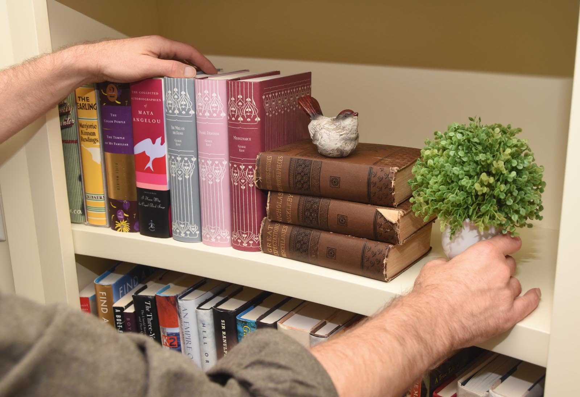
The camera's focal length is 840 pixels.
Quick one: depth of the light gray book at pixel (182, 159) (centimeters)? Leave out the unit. 113.1
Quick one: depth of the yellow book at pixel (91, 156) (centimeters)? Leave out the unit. 120.7
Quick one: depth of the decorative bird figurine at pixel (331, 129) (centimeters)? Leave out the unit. 103.3
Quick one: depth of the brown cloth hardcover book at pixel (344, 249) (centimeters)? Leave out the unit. 103.8
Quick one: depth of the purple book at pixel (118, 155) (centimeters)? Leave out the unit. 118.4
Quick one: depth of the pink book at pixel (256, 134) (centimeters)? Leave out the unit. 107.6
